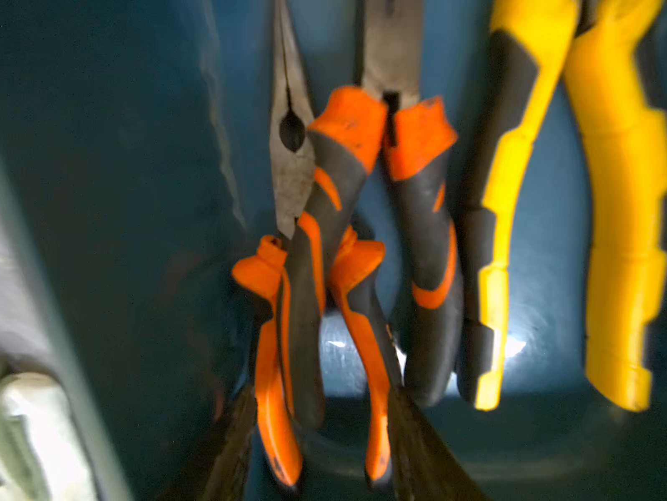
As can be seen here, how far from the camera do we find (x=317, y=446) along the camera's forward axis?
13.2 centimetres

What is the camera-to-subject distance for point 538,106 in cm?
7.8

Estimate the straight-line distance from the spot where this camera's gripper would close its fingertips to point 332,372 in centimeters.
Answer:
2.8

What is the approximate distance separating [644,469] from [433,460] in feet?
0.308

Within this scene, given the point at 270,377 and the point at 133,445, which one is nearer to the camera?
the point at 133,445

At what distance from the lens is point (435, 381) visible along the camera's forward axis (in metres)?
0.100

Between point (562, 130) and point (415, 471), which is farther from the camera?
point (562, 130)

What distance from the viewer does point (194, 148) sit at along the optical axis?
8.7 centimetres

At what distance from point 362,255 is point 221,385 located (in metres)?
0.064

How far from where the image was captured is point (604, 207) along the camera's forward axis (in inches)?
3.60

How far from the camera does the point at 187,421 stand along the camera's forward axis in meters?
0.079

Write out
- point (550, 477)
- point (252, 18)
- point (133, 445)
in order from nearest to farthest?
1. point (133, 445)
2. point (252, 18)
3. point (550, 477)

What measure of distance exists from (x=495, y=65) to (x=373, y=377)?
0.314 feet

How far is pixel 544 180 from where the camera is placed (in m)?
0.097

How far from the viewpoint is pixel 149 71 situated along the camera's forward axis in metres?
0.071

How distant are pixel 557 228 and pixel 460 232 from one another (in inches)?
1.44

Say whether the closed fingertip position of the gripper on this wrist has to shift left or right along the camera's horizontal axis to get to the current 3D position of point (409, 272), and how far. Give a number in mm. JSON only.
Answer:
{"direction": "right", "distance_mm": 34}

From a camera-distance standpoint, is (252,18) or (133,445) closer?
(133,445)

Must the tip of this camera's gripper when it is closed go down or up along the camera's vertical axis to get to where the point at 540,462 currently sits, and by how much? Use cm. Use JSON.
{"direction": "down", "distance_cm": 3.2}

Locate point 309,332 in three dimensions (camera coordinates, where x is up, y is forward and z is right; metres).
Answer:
(-0.022, 0.080, -0.007)

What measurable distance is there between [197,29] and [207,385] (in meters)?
0.107

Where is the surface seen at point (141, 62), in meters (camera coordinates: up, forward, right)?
(0.046, 0.069, -0.050)

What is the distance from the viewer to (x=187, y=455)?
79 mm

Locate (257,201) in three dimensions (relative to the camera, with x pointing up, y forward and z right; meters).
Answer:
(0.018, 0.105, -0.029)

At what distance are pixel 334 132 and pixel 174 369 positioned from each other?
0.244 ft

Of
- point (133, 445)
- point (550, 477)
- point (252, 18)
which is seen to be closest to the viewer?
point (133, 445)

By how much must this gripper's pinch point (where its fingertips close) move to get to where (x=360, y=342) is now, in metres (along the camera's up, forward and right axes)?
(0.020, -0.005, 0.014)
